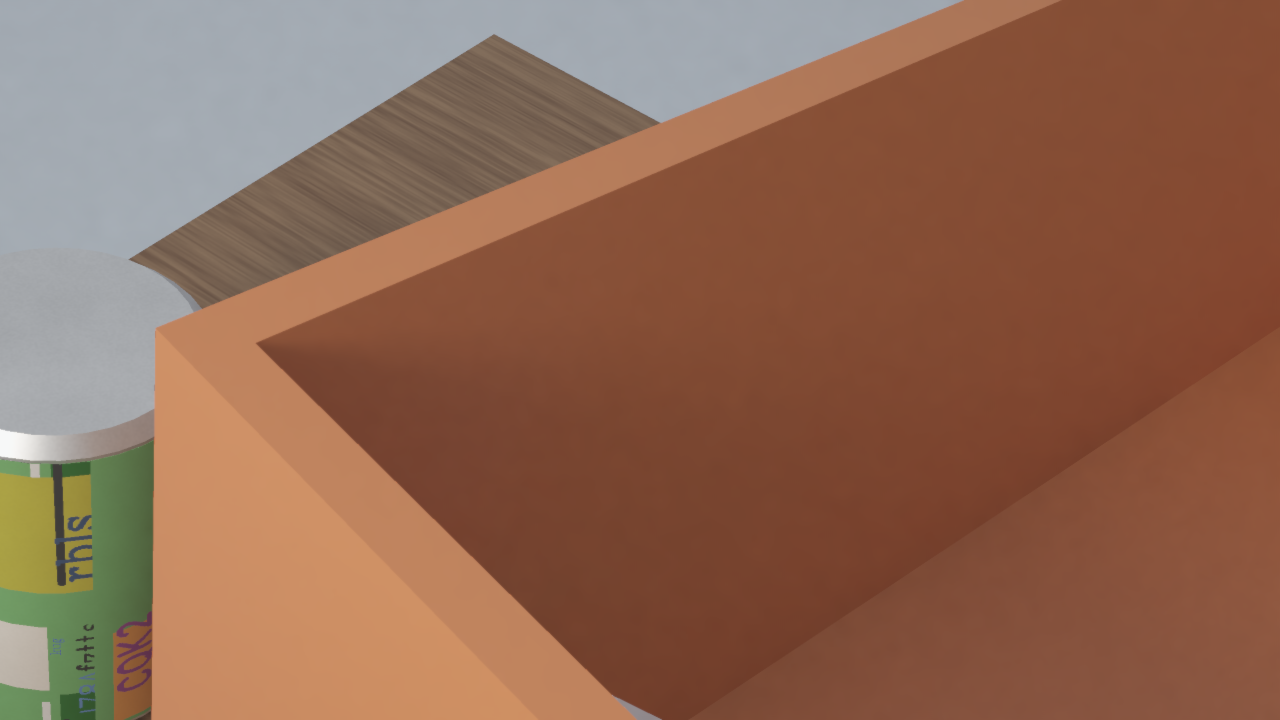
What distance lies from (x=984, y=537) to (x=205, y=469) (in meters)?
0.355

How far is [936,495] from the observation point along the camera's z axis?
0.578 m

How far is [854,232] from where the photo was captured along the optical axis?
1.434 ft

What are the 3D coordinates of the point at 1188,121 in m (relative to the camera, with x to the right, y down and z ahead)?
(0.151, -0.066, 0.539)

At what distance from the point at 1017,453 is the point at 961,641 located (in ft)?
0.206

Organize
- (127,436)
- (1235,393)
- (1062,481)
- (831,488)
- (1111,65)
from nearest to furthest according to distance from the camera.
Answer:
(127,436) < (1111,65) < (831,488) < (1062,481) < (1235,393)

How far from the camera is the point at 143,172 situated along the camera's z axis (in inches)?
79.92

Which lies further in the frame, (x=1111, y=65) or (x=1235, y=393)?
(x=1235, y=393)

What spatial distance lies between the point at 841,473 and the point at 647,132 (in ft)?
0.553

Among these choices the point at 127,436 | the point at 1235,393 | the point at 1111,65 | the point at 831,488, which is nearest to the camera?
the point at 127,436

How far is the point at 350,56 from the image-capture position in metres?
2.249

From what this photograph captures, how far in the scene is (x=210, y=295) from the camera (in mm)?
645

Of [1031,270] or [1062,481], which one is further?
[1062,481]

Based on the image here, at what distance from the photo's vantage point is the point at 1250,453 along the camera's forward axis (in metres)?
0.673

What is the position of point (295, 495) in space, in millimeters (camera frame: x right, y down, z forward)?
(-52, 21, 296)

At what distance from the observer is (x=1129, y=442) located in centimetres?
66.7

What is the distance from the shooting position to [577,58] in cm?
232.7

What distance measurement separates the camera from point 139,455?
17.66 inches

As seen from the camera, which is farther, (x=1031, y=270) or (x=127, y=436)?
(x=1031, y=270)

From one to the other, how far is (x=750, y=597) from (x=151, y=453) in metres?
0.165

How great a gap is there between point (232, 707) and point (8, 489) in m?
0.125

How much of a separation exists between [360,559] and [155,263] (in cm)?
38.9

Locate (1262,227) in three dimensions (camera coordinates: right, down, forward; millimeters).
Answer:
(205, -44, 643)
